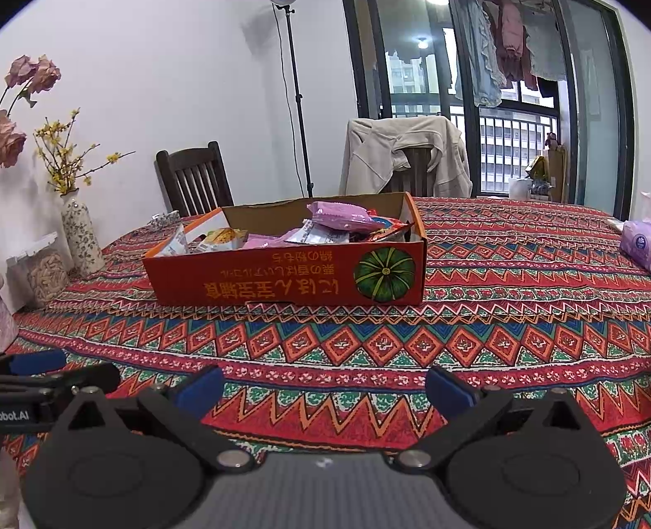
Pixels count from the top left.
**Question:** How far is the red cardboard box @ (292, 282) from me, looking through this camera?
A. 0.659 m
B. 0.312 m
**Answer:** B. 0.312 m

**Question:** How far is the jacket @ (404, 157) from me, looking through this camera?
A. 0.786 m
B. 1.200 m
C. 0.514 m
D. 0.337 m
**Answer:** B. 1.200 m

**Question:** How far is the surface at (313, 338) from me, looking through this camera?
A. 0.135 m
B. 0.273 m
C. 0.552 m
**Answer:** B. 0.273 m

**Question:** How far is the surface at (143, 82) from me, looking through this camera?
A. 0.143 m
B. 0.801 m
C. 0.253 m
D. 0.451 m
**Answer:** B. 0.801 m

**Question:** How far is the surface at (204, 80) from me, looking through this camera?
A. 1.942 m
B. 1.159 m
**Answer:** B. 1.159 m

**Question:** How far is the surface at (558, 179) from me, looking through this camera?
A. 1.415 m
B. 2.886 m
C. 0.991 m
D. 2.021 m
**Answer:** B. 2.886 m

